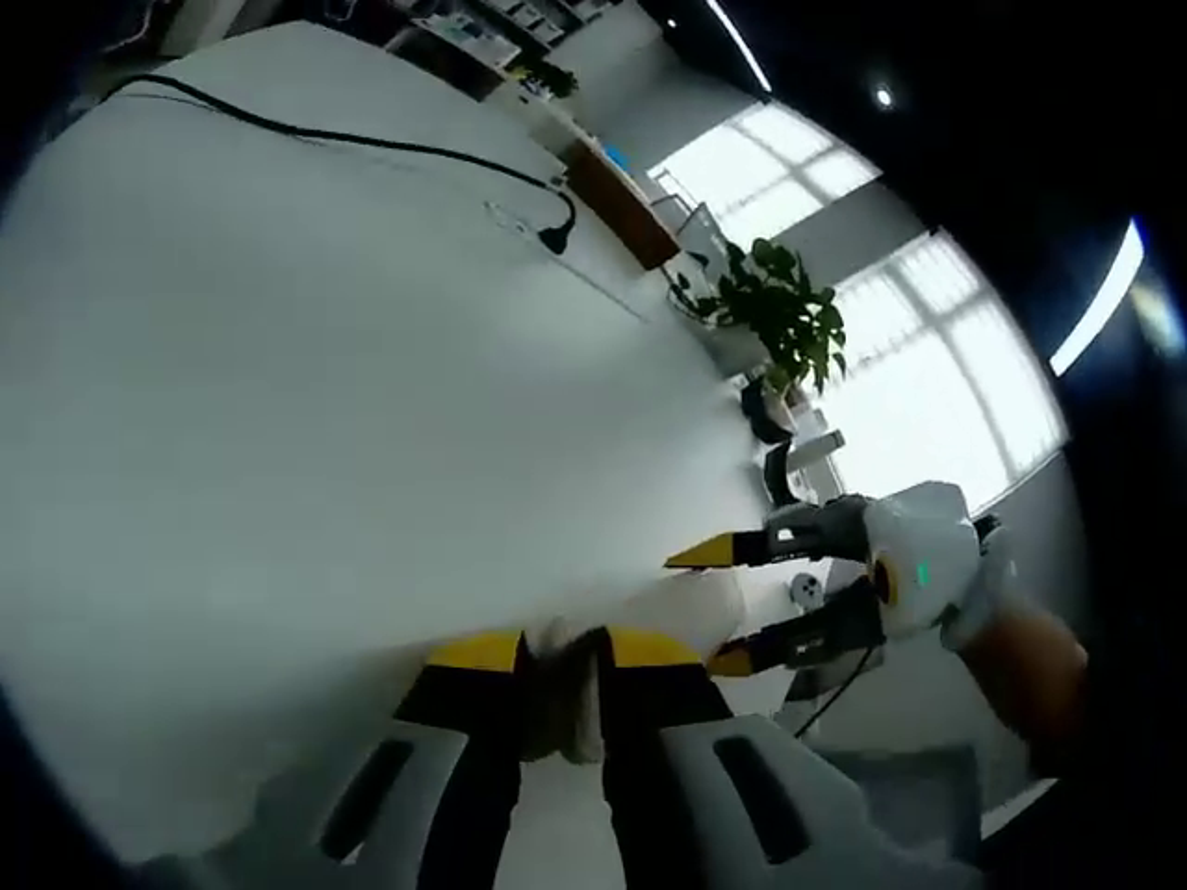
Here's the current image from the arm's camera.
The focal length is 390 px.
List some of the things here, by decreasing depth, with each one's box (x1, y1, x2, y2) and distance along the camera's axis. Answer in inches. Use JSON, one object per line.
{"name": "green potted plant", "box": [673, 239, 846, 441], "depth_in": 32.2}
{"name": "black power cable", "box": [104, 74, 577, 254], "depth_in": 16.3}

